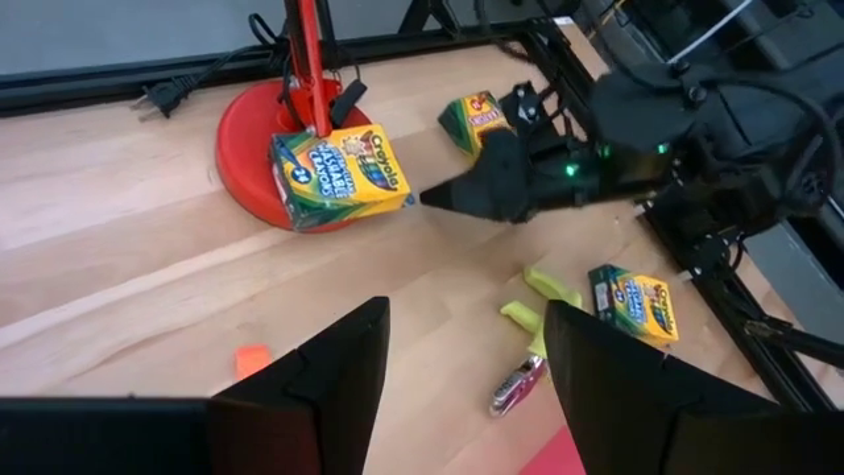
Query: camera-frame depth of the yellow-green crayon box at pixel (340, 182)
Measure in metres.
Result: 0.344 m
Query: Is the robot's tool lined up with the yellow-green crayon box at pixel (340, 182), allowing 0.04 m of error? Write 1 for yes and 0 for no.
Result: 0
